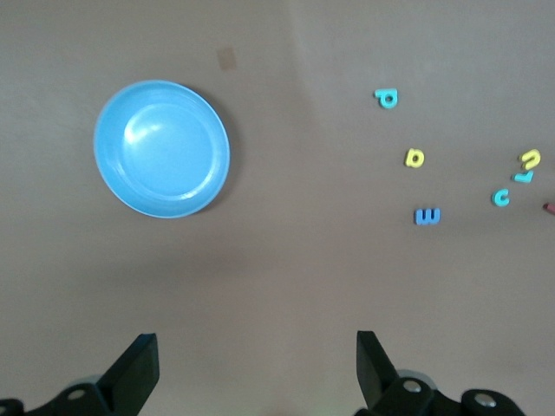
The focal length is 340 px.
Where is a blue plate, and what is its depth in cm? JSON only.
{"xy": [160, 138], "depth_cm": 50.1}
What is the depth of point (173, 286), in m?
0.566
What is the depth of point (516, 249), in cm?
53.7
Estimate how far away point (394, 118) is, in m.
0.493
